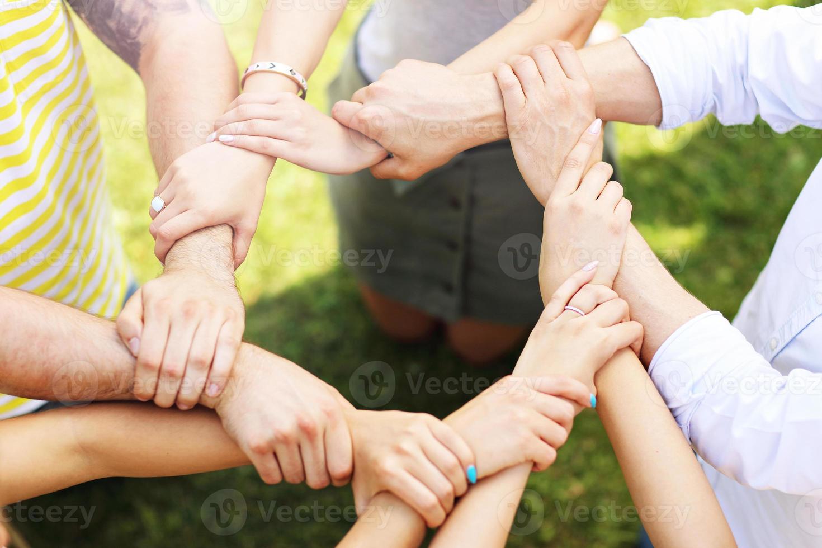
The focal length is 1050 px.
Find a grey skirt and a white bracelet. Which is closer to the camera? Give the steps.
Grey skirt: pixel (445, 232), depth: about 134.8 cm
White bracelet: pixel (277, 71), depth: about 105.6 cm
Comparison: 105.6 < 134.8
Answer: white bracelet
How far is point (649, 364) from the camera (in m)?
0.95
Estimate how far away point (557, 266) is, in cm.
97.6
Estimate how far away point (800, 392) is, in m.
0.86
